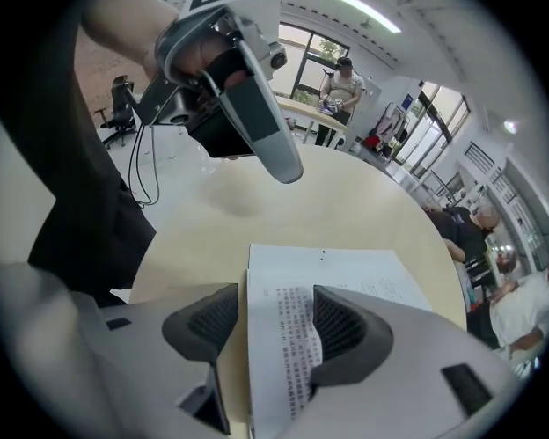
Q: What's the z-distance of the surface at [335, 244] from the camera?
1) 7.0 inches
2) 14.3 inches
A: 1
Q: hey which is further back, the surface at [308, 157] or the surface at [339, 272]
1) the surface at [308, 157]
2) the surface at [339, 272]
A: 1
Q: What's the distance to the surface at [191, 249] from the camera position?
1) 8.2 inches
2) 4.9 inches
3) 13.6 inches
4) 22.4 inches
A: 2
Q: is the surface at [269, 267] nearer to camera compared to the surface at [318, 167]
1) Yes
2) No
A: 1
Q: Give the depth of the surface at [380, 193] relative to the camera.
1) 8.0 inches
2) 23.3 inches
3) 4.7 inches
4) 13.6 inches
A: 4
Q: Calculate the distance from the surface at [191, 249] to the surface at [339, 272].
1) 14.5 inches
2) 6.8 inches
3) 10.0 inches
A: 2
Q: How far apart are the surface at [335, 244] and the surface at [269, 267] in real space, point to point?
1) 4.1 inches
2) 2.2 inches
A: 1
